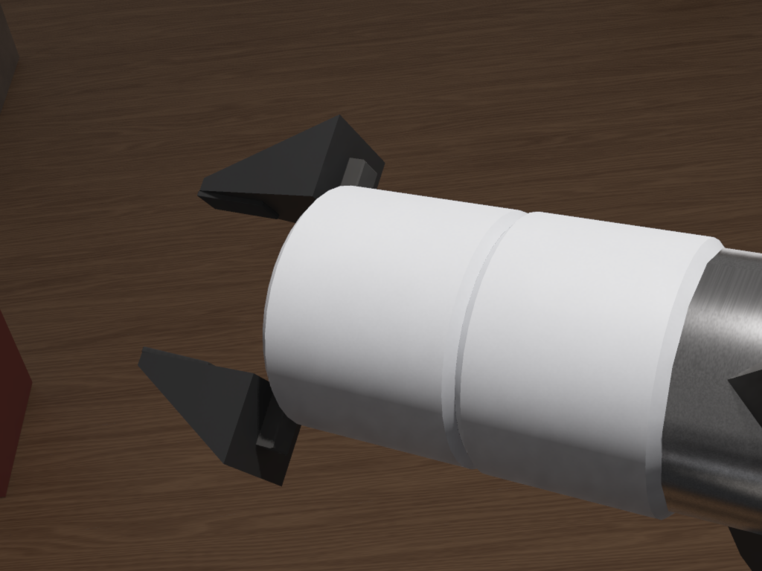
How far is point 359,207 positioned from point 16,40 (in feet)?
8.175

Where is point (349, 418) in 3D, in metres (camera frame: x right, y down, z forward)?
(-0.009, 0.037, 0.331)

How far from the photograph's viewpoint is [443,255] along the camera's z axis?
0.314 meters

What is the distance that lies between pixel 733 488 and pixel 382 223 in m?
0.115

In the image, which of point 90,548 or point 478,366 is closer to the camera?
point 478,366

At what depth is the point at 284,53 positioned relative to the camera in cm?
248.5

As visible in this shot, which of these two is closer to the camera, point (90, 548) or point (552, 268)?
point (552, 268)

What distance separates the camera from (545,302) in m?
0.296

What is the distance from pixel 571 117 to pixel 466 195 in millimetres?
290

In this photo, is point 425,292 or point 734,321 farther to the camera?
point 425,292

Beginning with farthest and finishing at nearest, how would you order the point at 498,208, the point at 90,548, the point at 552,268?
the point at 90,548 → the point at 498,208 → the point at 552,268

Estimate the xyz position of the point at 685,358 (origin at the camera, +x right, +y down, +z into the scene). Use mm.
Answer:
(71, 17, 280)

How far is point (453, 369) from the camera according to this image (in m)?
0.307

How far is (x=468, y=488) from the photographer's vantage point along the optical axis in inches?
63.86

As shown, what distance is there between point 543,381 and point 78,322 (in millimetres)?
1736

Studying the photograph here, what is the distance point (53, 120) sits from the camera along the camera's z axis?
2391mm

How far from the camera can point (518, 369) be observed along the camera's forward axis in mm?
296

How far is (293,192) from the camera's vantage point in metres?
0.363

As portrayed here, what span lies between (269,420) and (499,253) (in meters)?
0.091

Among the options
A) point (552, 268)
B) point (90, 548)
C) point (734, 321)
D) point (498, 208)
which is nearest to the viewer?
point (734, 321)

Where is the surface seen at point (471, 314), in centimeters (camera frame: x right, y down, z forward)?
(2.3, 0.7, 30.3)

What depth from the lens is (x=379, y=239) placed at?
32.4cm

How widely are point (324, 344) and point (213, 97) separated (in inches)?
83.94
